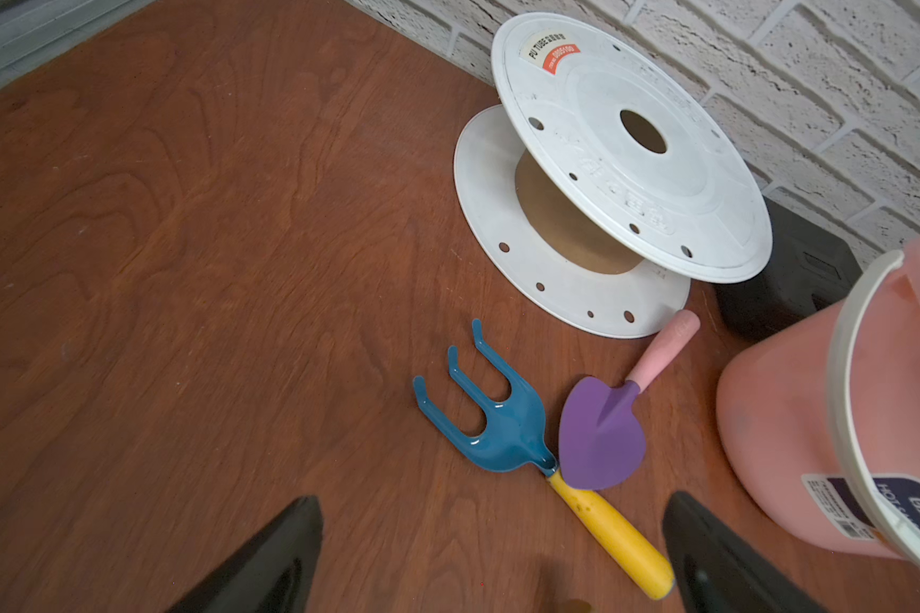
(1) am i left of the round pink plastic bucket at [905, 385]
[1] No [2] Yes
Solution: [2] Yes
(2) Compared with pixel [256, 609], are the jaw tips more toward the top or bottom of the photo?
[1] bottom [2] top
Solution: [2] top
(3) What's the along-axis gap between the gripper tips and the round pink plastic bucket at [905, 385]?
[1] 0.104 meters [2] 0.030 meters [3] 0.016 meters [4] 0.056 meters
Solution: [1] 0.104 meters
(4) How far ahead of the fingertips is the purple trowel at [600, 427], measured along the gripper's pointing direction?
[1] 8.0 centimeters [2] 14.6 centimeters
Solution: [2] 14.6 centimeters
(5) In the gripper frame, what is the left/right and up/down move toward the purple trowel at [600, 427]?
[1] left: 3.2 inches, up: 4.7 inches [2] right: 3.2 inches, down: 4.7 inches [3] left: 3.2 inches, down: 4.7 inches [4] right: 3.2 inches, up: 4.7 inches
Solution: [2] right: 3.2 inches, down: 4.7 inches
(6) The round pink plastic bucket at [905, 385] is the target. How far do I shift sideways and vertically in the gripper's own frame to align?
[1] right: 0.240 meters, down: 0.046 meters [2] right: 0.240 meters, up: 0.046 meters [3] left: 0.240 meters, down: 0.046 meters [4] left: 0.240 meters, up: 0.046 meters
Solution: [1] right: 0.240 meters, down: 0.046 meters
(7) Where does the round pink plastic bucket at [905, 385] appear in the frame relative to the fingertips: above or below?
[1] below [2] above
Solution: [2] above
